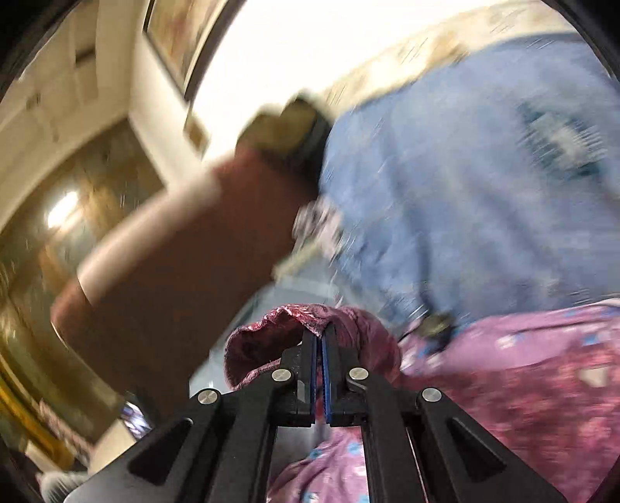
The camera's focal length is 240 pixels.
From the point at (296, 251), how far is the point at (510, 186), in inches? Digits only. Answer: 20.9
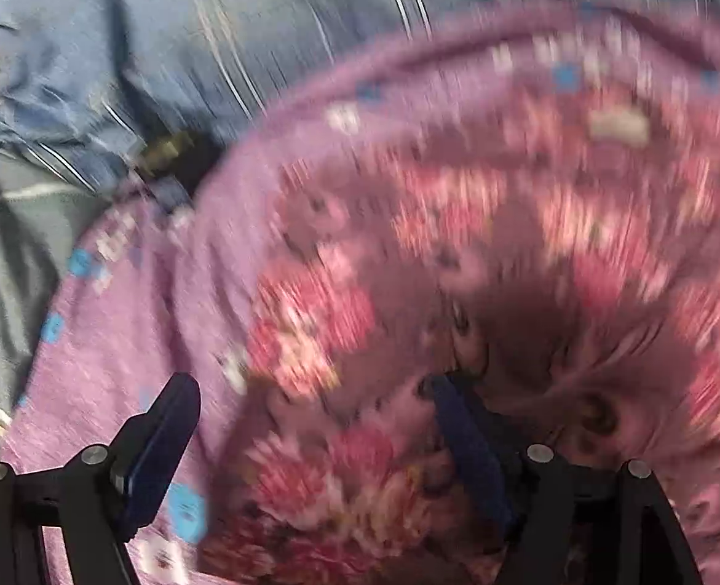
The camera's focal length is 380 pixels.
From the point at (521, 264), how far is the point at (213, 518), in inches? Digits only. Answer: 6.1
